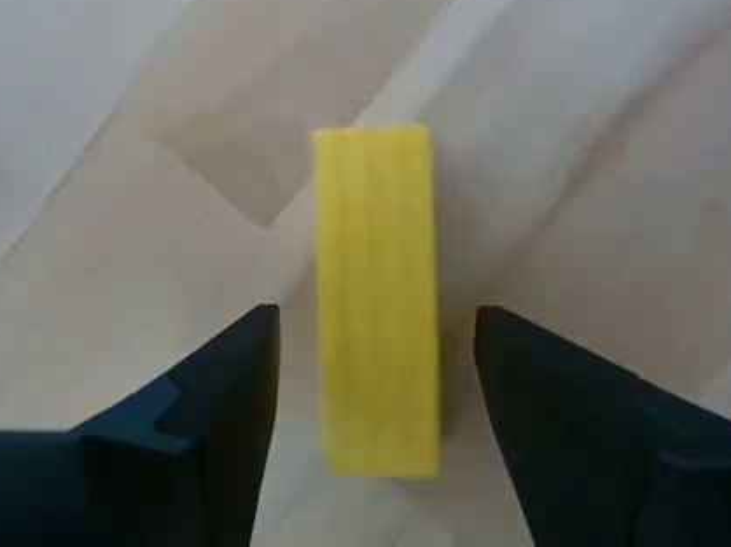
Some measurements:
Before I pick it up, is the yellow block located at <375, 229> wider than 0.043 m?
No

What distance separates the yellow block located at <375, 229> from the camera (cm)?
That's 11.2 cm.

